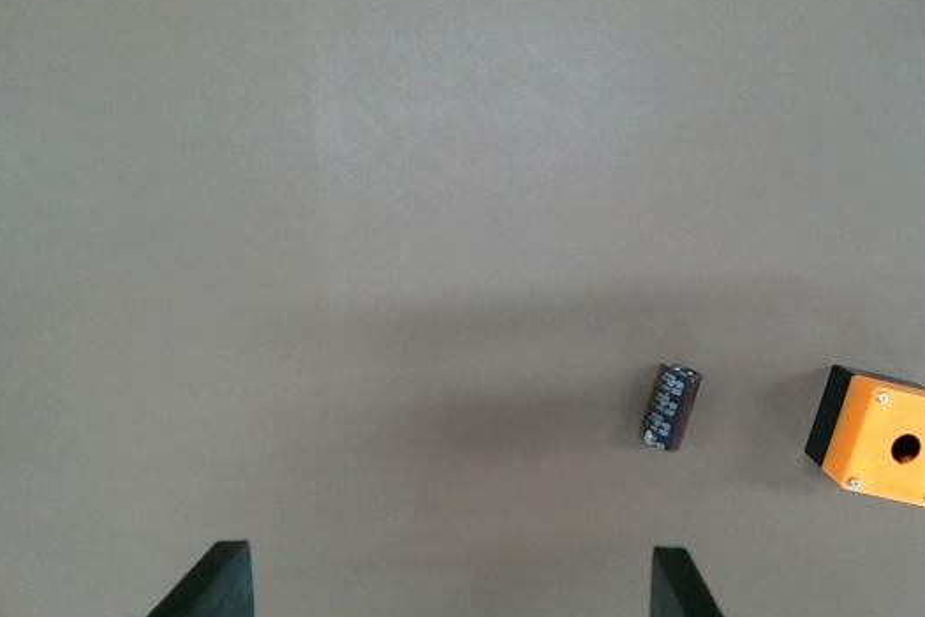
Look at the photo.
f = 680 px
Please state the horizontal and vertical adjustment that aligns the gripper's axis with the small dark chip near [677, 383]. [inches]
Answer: right by 5.6, down by 1.2
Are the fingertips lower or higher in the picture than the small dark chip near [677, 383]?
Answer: lower
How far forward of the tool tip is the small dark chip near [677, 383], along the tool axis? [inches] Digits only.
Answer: 13.3
